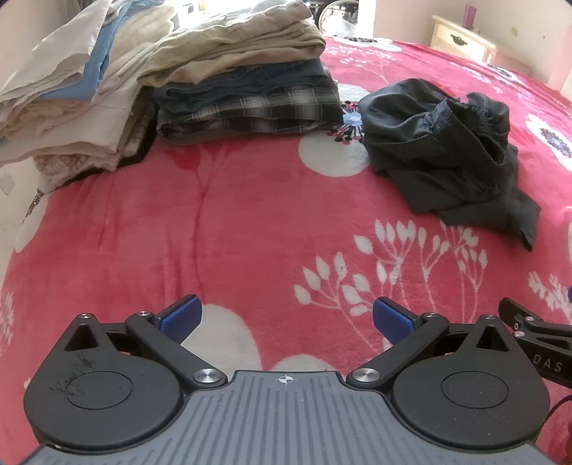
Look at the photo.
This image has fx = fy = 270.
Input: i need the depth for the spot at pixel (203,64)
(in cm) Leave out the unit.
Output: 19.3
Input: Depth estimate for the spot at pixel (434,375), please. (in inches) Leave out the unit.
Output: 2.3
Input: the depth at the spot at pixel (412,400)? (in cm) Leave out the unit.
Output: 5.2
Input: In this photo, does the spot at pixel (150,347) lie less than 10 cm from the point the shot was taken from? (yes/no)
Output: yes
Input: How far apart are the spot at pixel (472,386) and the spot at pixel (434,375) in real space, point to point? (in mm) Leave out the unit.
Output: 12
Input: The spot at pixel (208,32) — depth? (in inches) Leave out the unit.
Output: 7.2
